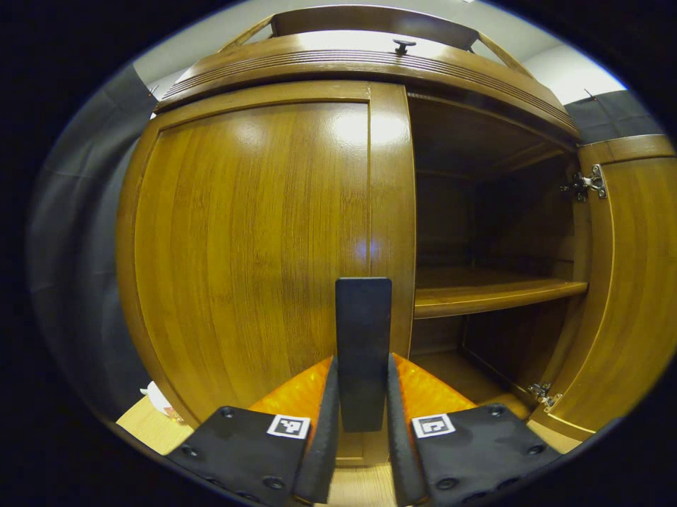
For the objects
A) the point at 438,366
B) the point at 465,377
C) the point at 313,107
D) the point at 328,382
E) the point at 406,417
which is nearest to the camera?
the point at 406,417

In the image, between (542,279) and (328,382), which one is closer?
(328,382)

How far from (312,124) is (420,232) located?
0.403 meters

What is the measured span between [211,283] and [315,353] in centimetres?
9.8

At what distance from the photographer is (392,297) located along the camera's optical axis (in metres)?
0.150

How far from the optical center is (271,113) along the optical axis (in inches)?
5.65

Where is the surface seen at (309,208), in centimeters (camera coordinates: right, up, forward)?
(-2.0, 3.4, 14.9)

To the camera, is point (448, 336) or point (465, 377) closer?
point (465, 377)

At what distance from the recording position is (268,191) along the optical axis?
0.485 ft

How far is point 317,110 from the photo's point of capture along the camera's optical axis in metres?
0.145

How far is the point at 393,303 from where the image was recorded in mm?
150

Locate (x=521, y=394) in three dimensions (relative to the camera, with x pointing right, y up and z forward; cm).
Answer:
(33.1, -30.3, 23.0)

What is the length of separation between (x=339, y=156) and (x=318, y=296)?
0.370 ft

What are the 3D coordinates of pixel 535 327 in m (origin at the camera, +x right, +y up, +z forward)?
(0.329, -0.143, 0.253)

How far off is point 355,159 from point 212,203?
112mm

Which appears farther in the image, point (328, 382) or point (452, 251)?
point (452, 251)

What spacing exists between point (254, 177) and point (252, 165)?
1.1 centimetres

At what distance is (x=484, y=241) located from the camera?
1.432ft

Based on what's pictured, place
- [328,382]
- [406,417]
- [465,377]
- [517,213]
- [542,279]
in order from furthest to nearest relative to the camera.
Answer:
[465,377]
[517,213]
[542,279]
[328,382]
[406,417]

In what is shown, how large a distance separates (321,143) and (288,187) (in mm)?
45

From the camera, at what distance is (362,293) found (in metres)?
0.122

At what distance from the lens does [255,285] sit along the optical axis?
0.151 metres

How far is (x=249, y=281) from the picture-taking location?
5.94 inches
